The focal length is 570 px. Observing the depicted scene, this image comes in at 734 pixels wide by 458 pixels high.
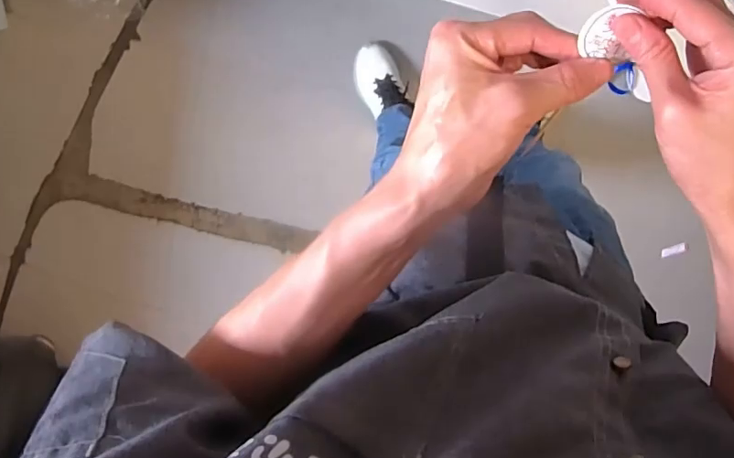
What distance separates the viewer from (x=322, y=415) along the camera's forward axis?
0.256 meters

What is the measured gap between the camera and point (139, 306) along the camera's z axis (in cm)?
165.4

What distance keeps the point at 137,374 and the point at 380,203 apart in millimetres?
172

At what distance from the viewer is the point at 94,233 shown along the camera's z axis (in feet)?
5.355

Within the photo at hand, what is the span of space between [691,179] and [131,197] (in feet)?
4.828

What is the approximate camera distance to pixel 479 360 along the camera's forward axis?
31.7cm

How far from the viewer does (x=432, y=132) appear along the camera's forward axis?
28.8 centimetres

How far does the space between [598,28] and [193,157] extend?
1.324 m

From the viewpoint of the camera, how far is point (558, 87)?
0.894 ft

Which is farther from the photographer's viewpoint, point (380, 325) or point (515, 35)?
point (380, 325)

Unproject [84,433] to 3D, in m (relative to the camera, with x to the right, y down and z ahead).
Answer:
(-0.141, 0.113, 0.253)

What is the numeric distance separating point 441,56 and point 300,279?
0.496 ft

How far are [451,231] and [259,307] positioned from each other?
0.208 meters

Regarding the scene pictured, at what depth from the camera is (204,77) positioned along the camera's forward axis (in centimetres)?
134.5

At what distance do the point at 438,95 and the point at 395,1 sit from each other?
42.13 inches

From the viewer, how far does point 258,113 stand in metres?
1.395

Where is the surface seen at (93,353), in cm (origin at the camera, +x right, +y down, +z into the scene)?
(-17.5, 8.9, 33.4)

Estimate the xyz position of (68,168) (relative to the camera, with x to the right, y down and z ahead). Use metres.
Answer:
(-0.851, -0.148, 1.450)

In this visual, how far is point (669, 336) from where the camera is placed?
51.7 cm
